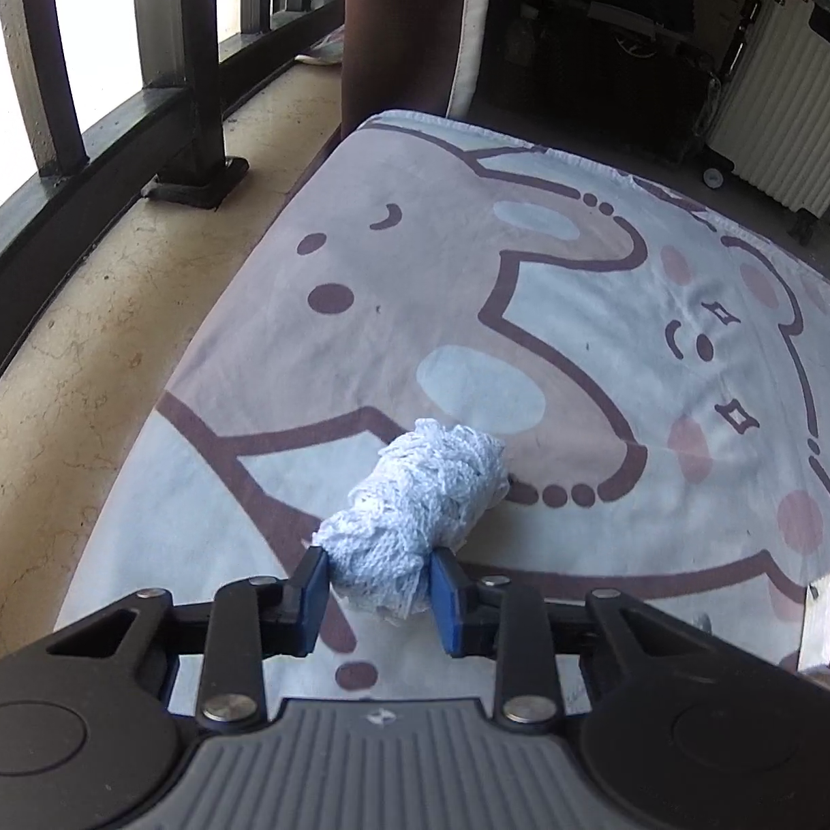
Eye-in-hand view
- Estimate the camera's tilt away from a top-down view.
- 34°
